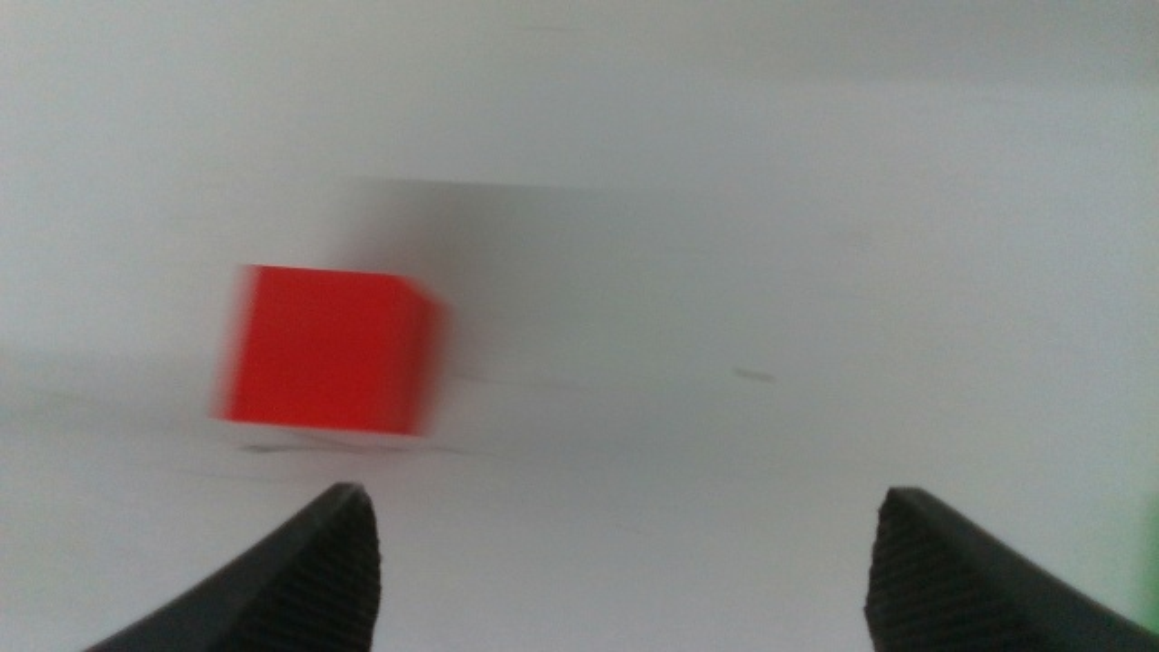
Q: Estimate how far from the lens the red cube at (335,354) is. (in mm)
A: 240 mm
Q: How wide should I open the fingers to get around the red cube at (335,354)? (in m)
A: 0.046 m
